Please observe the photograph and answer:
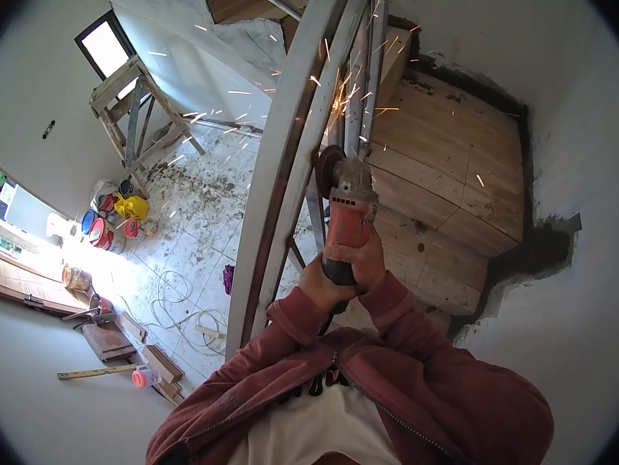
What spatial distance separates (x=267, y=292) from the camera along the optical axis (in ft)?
1.455

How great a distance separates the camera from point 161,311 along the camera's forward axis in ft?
5.852

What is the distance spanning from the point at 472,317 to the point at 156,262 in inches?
97.50

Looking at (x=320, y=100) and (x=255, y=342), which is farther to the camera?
(x=255, y=342)

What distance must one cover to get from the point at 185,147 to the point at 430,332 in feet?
9.767

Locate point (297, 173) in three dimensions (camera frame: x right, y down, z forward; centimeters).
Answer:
(-1.8, -8.8, 35.1)

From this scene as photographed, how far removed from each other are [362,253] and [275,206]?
0.133m

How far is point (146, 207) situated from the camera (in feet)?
6.964

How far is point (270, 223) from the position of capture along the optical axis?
294 millimetres

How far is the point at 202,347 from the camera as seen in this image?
1.607m

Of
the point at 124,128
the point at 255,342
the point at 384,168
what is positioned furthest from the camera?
the point at 124,128

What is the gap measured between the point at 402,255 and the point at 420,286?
0.484ft

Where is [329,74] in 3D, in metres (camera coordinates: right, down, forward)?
(0.029, -0.229, 0.289)

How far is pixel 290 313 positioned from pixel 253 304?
2.38 inches

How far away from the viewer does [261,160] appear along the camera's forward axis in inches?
10.01

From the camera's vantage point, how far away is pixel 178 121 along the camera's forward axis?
75.41 inches

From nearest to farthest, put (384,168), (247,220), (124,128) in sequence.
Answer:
(247,220) → (384,168) → (124,128)

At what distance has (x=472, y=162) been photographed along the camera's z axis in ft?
2.522

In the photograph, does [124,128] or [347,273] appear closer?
[347,273]

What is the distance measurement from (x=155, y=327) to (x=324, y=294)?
2.163m

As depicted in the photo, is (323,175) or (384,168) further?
(384,168)

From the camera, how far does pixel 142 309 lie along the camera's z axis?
71.41 inches

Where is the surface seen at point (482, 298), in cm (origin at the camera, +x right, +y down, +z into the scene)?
(74.3, 28.2, 79.8)
